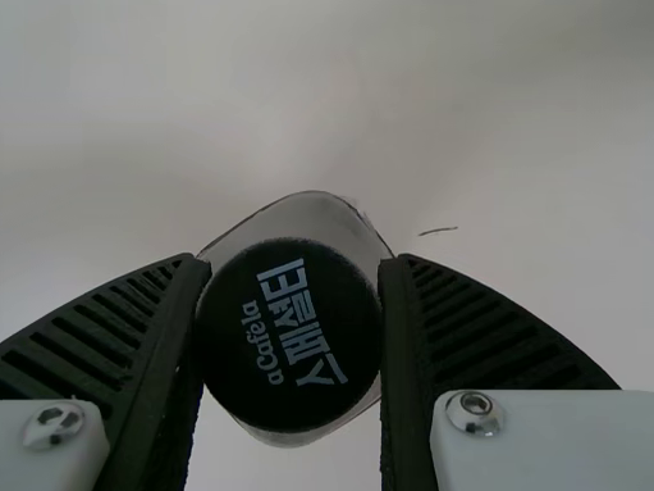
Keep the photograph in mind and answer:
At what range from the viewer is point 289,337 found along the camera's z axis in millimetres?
106

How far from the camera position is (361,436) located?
275 millimetres

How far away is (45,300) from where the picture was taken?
0.28 metres

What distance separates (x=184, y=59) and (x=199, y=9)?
34 mm

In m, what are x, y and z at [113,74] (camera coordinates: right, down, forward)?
(-0.128, -0.102, 0.295)

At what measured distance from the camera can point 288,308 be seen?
10.5 centimetres

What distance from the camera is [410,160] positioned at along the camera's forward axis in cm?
29.1

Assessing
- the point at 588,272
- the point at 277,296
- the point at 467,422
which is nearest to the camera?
the point at 467,422

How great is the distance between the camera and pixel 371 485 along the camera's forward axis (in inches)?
10.74

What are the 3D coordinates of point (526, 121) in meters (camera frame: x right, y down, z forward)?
(0.120, -0.075, 0.295)

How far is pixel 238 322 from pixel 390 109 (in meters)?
0.22

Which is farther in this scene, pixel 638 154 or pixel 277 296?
pixel 638 154

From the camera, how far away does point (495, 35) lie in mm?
301

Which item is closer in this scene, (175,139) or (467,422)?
(467,422)

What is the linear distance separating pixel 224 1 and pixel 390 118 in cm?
12.6

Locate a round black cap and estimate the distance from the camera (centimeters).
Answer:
[289,339], 10.6 centimeters

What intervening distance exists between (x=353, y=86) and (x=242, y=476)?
22.8 cm

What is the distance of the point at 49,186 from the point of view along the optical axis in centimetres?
28.7
